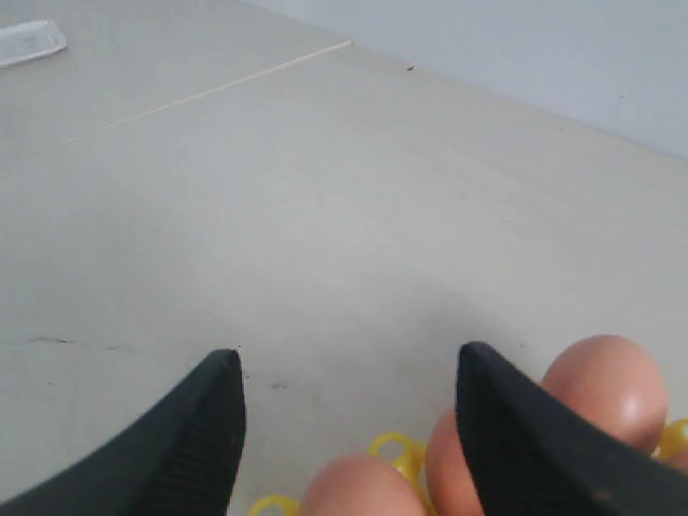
Prompt: Report the depth value at the brown egg at [605, 376]. Give it in millimetres.
Response: 188 millimeters

Prompt: Relative to my fingertips, how far to the side is the brown egg at [605, 376] (millimetres)?
Response: right: 92 millimeters

